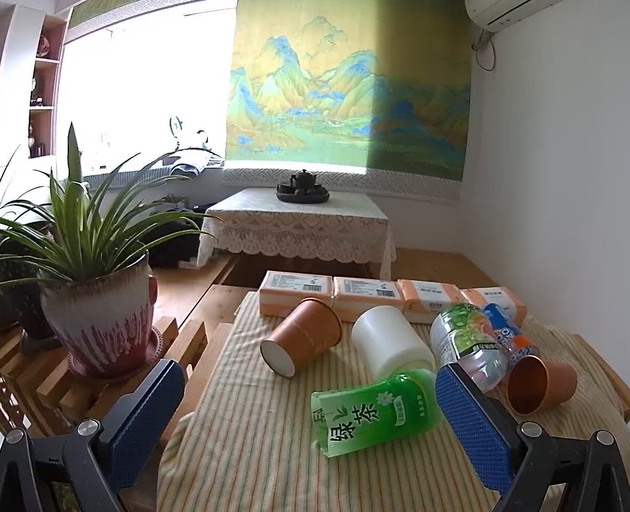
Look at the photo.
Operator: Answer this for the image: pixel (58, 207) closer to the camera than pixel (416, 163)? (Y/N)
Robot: Y
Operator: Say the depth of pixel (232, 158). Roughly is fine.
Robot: 1.8 m
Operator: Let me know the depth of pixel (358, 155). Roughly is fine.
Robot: 1.7 m
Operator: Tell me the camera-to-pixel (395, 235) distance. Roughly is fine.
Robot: 1.9 m
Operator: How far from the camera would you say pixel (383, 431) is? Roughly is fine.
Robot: 0.2 m
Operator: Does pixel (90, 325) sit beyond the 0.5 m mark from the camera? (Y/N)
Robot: N
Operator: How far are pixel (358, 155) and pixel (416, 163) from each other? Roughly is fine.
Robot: 0.4 m
